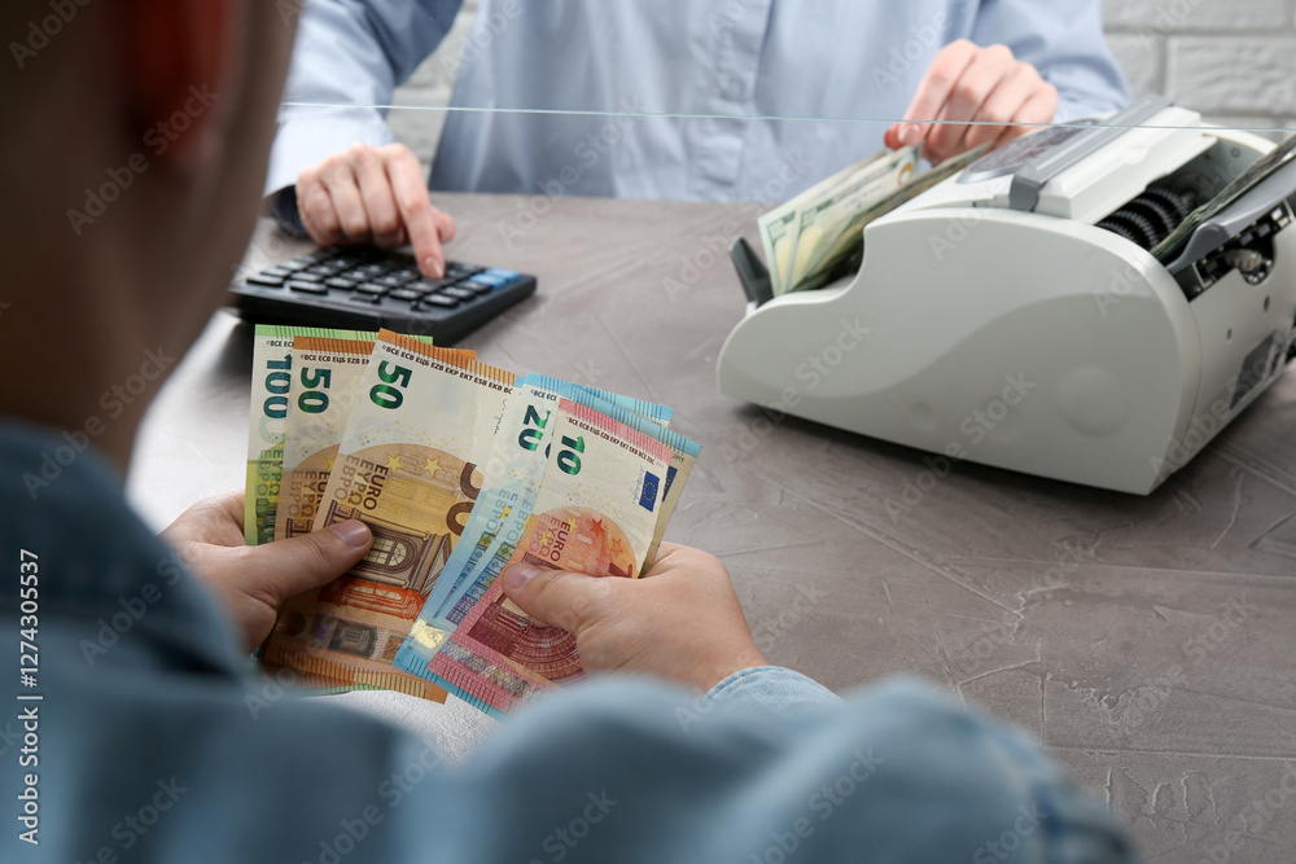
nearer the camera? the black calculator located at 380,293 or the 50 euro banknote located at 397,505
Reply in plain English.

Out of the black calculator located at 380,293 and the 50 euro banknote located at 397,505, closest to the camera is the 50 euro banknote.

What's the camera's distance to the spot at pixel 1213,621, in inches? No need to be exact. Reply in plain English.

The spot at pixel 1213,621 sits 25 inches from the camera.

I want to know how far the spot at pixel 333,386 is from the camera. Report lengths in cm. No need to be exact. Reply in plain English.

From the viewpoint of this photo, the spot at pixel 333,386 is 67 centimeters away.

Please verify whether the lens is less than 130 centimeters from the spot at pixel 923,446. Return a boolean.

True

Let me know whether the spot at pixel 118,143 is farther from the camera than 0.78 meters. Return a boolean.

False

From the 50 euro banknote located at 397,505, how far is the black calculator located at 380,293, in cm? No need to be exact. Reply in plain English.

Straight-line distance, the 50 euro banknote located at 397,505 to the black calculator located at 380,293: 23 centimeters.

